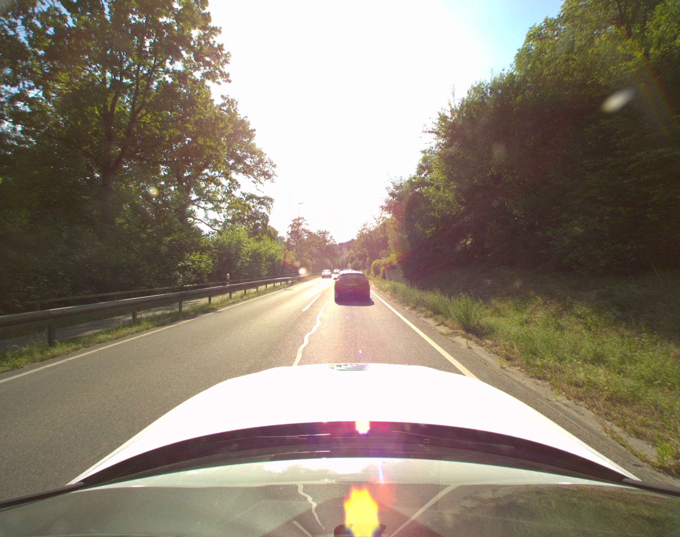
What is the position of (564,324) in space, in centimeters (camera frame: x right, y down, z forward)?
(454, 116, 525)

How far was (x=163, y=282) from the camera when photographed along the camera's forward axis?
1280cm

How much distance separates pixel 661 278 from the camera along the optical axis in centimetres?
508

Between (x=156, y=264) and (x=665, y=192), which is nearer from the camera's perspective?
(x=665, y=192)

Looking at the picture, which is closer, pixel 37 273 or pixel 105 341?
pixel 105 341

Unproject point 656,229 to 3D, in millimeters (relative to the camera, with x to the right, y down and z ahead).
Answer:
(6566, -791, 5361)

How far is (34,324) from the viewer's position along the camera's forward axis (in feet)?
15.7

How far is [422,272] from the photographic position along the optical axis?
61.3 feet

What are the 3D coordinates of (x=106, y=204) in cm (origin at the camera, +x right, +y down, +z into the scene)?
(-1167, -302, 1244)

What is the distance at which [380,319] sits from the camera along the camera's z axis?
25.7ft

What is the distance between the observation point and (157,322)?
730 cm

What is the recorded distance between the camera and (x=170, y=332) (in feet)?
20.9

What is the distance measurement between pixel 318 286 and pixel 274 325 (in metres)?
16.8

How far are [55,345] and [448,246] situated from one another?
52.1ft

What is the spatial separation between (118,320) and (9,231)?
3.42 m

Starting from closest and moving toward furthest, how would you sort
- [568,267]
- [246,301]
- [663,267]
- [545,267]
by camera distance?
[663,267]
[568,267]
[545,267]
[246,301]

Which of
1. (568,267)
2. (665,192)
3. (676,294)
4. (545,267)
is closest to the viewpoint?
(676,294)

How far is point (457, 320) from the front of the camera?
6.43 meters

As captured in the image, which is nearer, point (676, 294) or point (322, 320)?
point (676, 294)

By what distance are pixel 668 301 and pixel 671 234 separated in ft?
6.10

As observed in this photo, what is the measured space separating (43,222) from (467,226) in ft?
47.1

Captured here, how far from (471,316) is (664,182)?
415 centimetres

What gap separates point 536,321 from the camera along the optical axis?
231 inches
